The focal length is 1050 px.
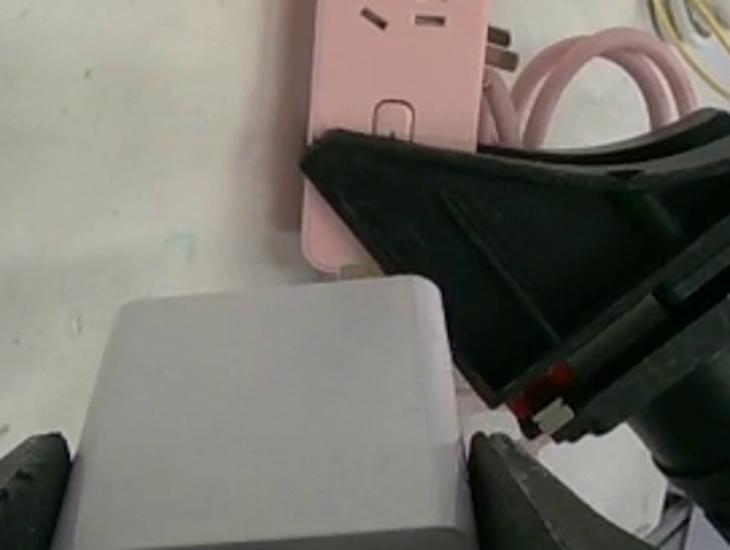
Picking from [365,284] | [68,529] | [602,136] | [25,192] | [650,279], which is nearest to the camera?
[68,529]

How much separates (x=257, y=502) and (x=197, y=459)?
12mm

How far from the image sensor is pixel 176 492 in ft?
0.423

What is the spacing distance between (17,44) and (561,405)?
15.3 centimetres

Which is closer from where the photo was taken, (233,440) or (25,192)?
(233,440)

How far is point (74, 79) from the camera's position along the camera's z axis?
22.4 centimetres

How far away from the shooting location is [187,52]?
0.827ft

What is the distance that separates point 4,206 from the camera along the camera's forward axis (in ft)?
0.706

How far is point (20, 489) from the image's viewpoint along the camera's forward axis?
11.6 centimetres

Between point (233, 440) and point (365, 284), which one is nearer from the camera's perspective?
point (233, 440)

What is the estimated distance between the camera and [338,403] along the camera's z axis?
0.143 meters

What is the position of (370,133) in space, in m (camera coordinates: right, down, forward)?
(0.001, -0.036, 0.266)

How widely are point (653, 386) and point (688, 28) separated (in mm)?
322

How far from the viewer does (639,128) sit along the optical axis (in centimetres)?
54.5

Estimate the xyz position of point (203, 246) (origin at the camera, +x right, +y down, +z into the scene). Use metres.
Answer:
(-0.042, -0.007, 0.272)

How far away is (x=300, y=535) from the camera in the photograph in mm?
122

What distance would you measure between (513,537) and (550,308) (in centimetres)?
15.9

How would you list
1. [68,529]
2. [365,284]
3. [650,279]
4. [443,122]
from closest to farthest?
[68,529] → [365,284] → [650,279] → [443,122]

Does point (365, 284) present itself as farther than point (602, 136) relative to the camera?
No

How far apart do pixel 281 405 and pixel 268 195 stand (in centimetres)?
15.4

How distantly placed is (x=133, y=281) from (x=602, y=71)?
29.8 cm

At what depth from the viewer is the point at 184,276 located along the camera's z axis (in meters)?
0.268

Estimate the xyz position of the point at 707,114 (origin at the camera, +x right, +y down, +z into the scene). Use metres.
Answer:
(0.100, -0.047, 0.310)
